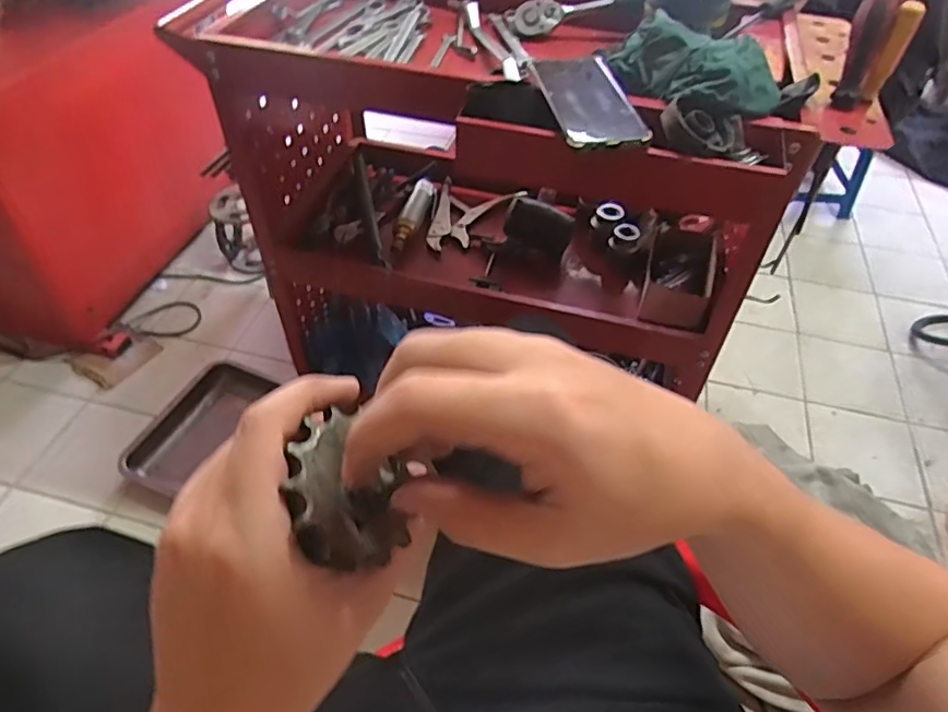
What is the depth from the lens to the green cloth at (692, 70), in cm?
59.8
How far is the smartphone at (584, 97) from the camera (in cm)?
57.9
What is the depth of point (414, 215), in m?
0.99
